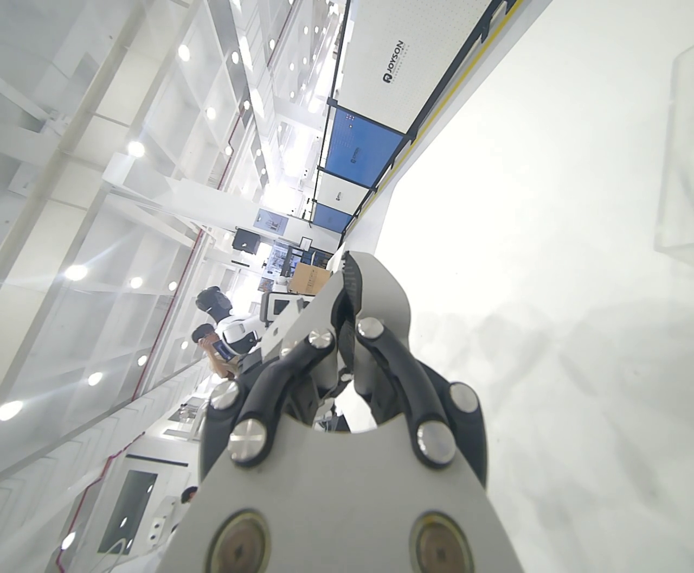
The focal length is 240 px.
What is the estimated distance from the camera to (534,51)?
10.20 inches

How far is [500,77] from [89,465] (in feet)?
18.820

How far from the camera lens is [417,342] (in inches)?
12.84

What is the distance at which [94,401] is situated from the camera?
345.7cm

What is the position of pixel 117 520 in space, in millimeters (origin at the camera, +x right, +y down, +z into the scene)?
(-3787, 3862, 3625)

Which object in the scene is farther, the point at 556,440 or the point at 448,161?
the point at 448,161

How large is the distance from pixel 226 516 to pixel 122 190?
400.1 cm

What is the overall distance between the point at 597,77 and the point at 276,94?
19.314ft

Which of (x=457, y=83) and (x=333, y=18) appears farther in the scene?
(x=333, y=18)

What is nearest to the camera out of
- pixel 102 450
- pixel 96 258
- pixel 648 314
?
pixel 648 314

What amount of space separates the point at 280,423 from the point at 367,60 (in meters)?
2.742

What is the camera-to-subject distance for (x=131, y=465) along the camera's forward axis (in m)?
3.770

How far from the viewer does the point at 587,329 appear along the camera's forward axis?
0.142 metres

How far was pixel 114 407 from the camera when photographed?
3825 mm

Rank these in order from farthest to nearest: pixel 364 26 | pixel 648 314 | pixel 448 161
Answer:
pixel 364 26 → pixel 448 161 → pixel 648 314

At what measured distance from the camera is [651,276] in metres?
0.122

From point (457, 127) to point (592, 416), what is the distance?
15.73 inches

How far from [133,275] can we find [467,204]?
15.633 ft

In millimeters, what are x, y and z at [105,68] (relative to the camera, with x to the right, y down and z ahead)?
(-2665, -2059, 2457)

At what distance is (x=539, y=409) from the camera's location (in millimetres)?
155

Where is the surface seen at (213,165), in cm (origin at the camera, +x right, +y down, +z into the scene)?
(-264.1, -180.0, 418.9)

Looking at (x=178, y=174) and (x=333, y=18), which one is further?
(x=333, y=18)

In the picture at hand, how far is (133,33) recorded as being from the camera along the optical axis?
2.580 metres
